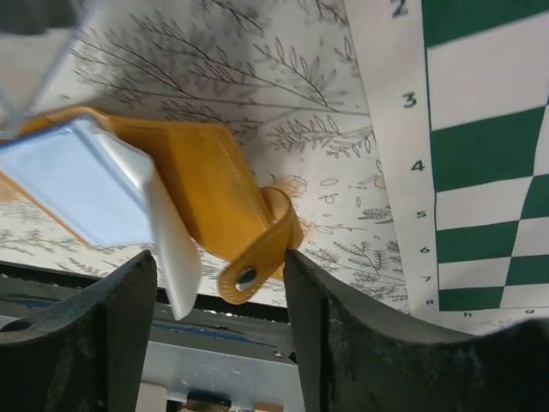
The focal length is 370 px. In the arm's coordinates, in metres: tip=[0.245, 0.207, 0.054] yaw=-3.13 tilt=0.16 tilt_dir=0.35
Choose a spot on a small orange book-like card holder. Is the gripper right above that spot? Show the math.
Small orange book-like card holder: pixel (239, 215)
Going straight down, the gripper lands at: (226, 214)
Error right in the picture: about 0.006 m
Error up in the picture: about 0.002 m
Picture right, in the arm's axes = (cos(yaw), sin(yaw)) = (cos(-3.13), sin(-3.13)) = (-1.000, -0.012)
Picture up, in the arm's axes = (-sin(yaw), cos(yaw)) = (0.012, -1.000)
Move = error right * picture right + error up * picture up = 0.006 * (-1.000, -0.012) + 0.002 * (0.012, -1.000) = (-0.006, -0.002) m
Target = tip + move = (0.245, 0.207) + (-0.006, -0.002) = (0.239, 0.205) m
Length of the move = sqrt((-0.006)^2 + (-0.002)^2) = 0.006 m
Lined up (within 0.02 m)? 0.006 < 0.02, so yes
